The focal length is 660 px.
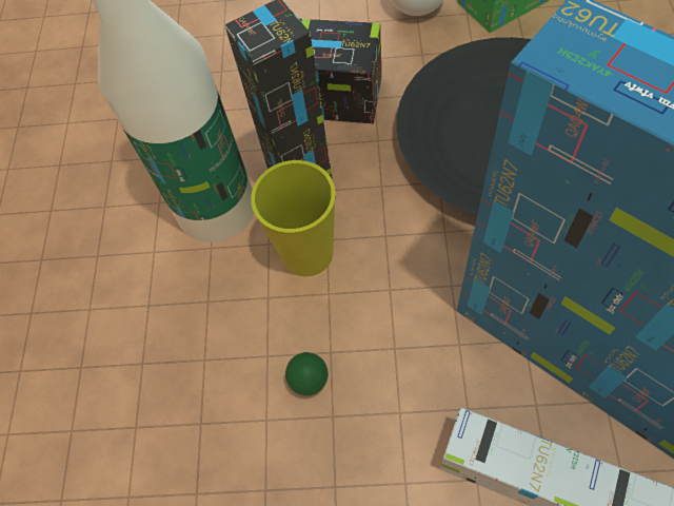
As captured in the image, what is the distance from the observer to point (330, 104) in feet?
2.085

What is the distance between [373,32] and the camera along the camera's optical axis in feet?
2.004

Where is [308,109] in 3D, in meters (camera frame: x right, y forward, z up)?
(-0.022, 0.509, 0.111)

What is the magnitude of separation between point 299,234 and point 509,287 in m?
0.157

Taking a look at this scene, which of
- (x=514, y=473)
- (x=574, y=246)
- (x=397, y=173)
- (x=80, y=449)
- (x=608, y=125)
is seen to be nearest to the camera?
(x=608, y=125)

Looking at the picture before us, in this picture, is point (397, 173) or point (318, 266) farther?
point (397, 173)

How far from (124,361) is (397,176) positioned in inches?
11.62

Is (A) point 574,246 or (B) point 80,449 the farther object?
(B) point 80,449

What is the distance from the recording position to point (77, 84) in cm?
70.7

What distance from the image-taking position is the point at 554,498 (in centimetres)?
44.0

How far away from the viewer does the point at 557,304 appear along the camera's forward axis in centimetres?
43.0

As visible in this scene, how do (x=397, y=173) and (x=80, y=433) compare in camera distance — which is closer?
(x=80, y=433)

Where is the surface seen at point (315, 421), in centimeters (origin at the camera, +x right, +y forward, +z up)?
(-1.7, 52.2, -13.3)

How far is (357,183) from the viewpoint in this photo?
621 mm

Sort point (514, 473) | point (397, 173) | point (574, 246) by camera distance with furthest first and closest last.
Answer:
point (397, 173) → point (514, 473) → point (574, 246)

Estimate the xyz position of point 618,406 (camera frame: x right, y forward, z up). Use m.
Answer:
(0.207, 0.483, -0.113)

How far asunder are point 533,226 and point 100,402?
37.5 cm

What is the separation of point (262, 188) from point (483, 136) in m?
0.236

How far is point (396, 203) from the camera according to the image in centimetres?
60.8

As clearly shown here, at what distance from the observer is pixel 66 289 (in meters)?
0.594

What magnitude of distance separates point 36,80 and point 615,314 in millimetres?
630

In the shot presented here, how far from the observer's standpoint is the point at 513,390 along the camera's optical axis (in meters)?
0.521

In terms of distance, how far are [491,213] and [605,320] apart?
0.097 m
